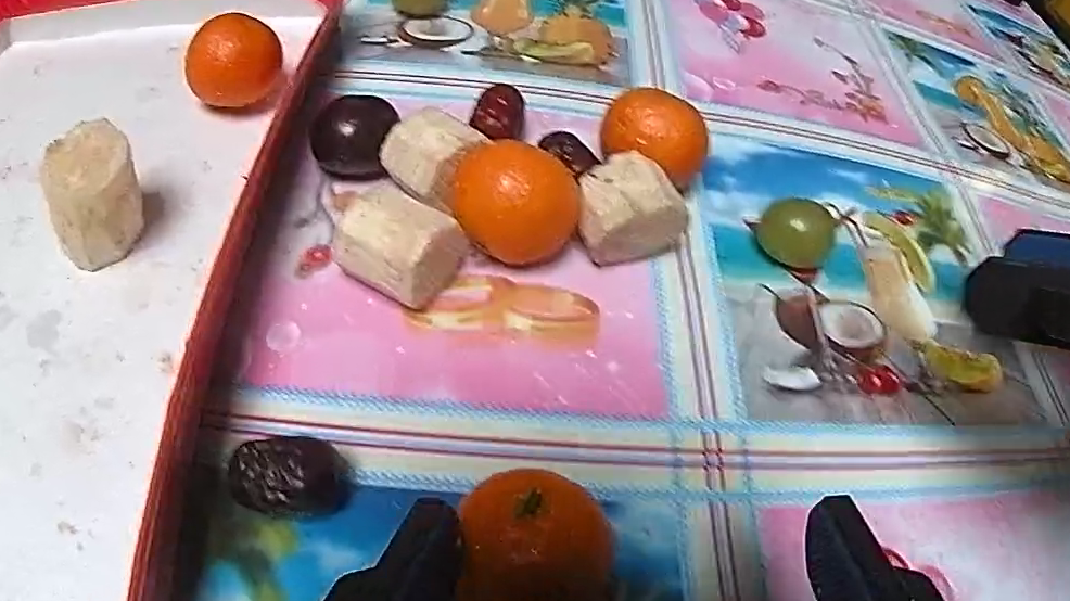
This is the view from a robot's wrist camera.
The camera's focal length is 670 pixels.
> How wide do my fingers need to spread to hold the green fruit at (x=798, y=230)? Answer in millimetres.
25 mm
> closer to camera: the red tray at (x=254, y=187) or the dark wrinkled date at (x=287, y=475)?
The dark wrinkled date
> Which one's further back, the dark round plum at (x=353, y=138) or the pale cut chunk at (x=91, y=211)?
The dark round plum
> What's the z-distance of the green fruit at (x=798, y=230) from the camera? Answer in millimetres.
210 mm
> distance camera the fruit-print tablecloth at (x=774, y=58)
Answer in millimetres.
309 mm
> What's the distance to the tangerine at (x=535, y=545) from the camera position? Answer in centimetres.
12.1 cm
